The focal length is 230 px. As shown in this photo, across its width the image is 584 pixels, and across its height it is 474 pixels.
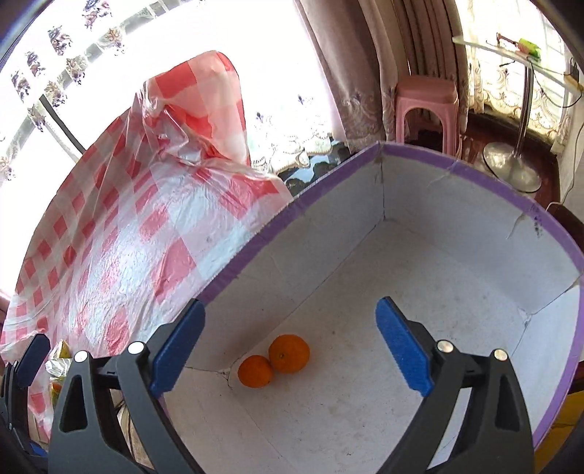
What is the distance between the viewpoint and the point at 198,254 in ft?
0.65

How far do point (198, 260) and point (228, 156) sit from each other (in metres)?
0.22

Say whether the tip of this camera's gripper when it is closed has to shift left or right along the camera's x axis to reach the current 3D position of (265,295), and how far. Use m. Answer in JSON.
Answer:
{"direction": "left", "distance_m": 0.026}

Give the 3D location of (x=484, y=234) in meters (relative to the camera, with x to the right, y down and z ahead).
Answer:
(0.189, -0.005, 0.159)

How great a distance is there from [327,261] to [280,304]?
7.0cm

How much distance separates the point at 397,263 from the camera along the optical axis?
0.24 m

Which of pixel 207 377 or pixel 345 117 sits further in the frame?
pixel 345 117

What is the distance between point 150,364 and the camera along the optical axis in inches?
2.30

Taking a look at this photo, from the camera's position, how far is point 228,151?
0.34 m

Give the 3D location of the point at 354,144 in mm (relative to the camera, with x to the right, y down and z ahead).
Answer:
(320, -484, 1039)

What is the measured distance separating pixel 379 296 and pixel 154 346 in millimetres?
217

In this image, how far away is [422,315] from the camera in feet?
0.64

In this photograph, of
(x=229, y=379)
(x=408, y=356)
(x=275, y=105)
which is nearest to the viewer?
(x=408, y=356)

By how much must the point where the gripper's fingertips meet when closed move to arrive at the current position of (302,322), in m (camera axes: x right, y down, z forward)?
(0.011, 0.056, 0.111)

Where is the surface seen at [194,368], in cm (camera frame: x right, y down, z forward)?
(-10.2, 13.5, 19.2)

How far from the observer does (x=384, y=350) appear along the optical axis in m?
0.19

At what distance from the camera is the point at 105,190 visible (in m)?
0.45

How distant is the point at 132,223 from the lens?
309mm

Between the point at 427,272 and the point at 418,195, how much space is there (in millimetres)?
86

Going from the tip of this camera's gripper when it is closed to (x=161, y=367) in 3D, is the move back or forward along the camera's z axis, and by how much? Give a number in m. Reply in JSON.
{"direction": "back", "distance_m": 0.069}

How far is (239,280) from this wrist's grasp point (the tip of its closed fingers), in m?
0.07

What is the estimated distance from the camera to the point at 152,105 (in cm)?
24.7

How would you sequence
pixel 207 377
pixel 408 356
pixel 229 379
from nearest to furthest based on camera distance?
pixel 408 356 < pixel 207 377 < pixel 229 379

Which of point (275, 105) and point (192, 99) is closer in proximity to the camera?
point (192, 99)

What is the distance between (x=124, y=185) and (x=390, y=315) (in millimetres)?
638

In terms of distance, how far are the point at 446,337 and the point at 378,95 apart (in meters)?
0.97

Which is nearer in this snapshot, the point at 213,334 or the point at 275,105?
the point at 213,334
